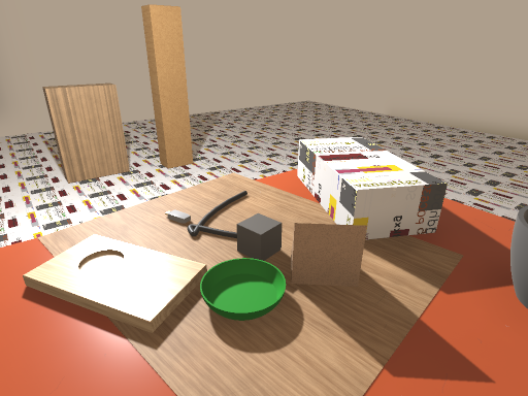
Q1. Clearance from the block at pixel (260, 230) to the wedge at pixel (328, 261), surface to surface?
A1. 0.6 inches.

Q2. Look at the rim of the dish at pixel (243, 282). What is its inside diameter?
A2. 2.7 inches.

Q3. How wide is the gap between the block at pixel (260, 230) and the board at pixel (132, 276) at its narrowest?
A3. 1.8 inches.

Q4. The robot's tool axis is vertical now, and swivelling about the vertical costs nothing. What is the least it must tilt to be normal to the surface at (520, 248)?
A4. 83°.

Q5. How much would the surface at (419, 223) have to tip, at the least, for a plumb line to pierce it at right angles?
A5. 90°.

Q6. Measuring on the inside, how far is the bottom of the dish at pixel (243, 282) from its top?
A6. 0.5 inches.

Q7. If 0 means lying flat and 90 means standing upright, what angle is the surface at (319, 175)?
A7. 90°.

